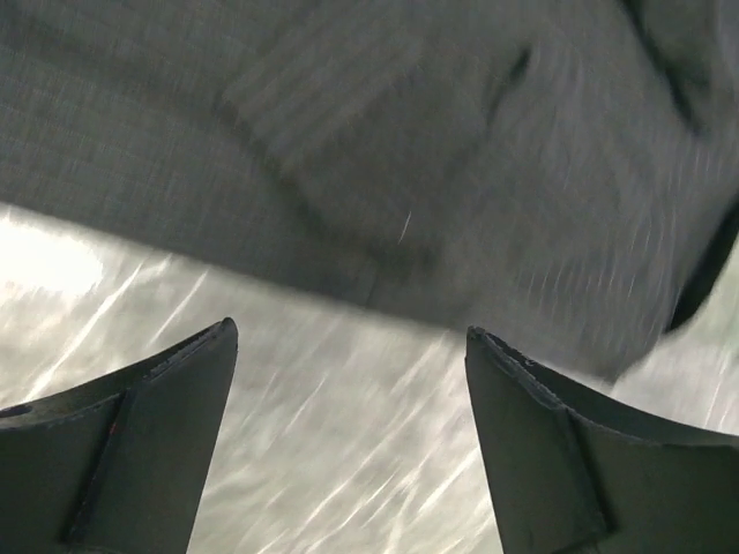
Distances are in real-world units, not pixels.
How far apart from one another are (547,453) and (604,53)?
33.3 cm

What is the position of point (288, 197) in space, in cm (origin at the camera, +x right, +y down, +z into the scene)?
(-4.4, -4.5, 25.0)

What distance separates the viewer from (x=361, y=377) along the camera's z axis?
0.311 metres

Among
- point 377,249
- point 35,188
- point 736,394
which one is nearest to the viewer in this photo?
point 35,188

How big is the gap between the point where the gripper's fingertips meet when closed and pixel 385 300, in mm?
147

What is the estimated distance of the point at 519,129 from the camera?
11.89 inches

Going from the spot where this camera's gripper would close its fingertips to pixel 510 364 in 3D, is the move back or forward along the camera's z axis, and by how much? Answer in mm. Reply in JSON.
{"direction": "back", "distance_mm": 41}

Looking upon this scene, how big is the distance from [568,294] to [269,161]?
9.68 inches

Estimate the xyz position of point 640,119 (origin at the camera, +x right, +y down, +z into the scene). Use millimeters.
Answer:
(211, -125, 347)

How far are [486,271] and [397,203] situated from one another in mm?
87

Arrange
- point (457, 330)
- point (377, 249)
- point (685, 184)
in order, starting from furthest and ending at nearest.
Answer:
point (685, 184) → point (457, 330) → point (377, 249)

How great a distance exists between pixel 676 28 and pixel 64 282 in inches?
16.56

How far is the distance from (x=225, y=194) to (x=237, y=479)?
0.605ft

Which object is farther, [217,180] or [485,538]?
[485,538]

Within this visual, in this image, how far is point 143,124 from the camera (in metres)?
0.216

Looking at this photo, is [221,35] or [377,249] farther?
[377,249]

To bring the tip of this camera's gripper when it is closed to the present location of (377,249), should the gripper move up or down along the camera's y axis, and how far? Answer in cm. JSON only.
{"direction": "up", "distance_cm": 3.6}

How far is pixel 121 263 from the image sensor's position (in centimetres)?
23.4

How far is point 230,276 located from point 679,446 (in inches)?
9.38

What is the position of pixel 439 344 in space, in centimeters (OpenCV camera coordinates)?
(5.2, 4.7, 32.9)

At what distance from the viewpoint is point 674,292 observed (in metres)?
0.400

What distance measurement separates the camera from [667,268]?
391mm

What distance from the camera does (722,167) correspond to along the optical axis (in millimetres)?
402

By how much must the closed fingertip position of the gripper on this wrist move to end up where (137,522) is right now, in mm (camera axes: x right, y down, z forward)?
(-39, 30, -61)

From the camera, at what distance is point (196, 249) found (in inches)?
9.57

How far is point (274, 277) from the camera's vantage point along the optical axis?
263mm
